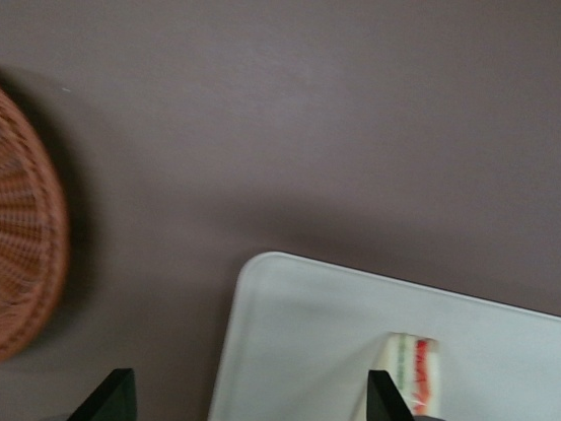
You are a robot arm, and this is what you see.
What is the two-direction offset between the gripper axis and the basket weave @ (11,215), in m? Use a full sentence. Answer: The alignment correction needed for the basket weave @ (11,215) in the end effector's frame is 0.232 m left and 0.050 m up.
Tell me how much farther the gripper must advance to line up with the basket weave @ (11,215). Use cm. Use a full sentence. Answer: Measured along the approach axis, the fingertips are short of the basket weave @ (11,215) by 20.2 cm.
